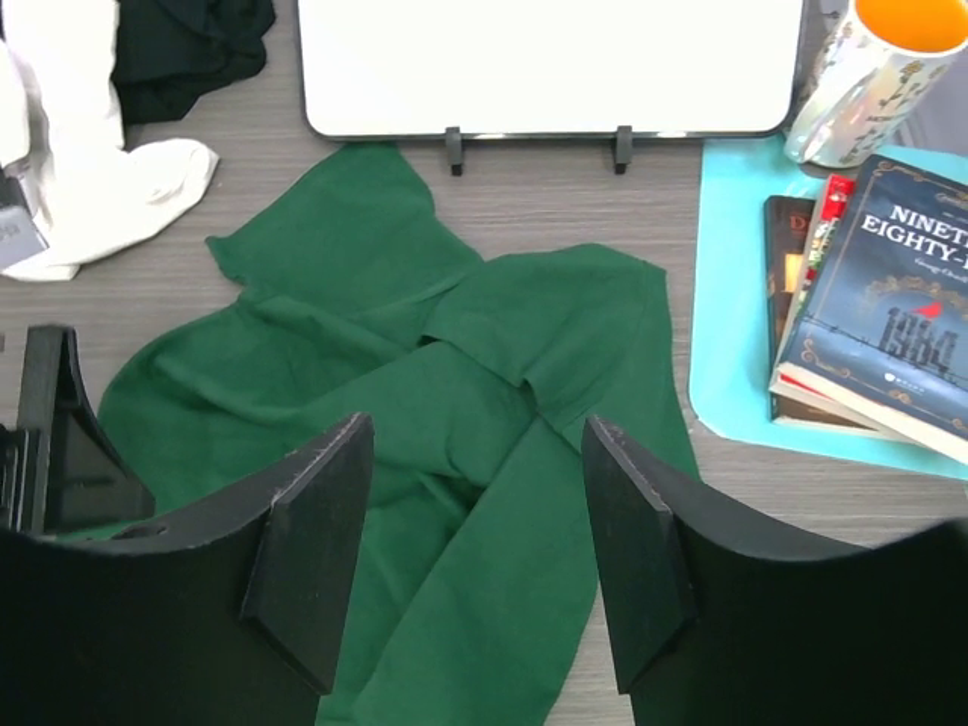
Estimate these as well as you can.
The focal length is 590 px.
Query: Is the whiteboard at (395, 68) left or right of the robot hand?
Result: left
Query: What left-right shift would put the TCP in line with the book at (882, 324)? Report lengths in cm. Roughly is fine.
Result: right: 27 centimetres
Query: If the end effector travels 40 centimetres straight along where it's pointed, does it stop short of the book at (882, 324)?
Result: no
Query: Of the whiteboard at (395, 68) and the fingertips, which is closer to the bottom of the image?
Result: the fingertips
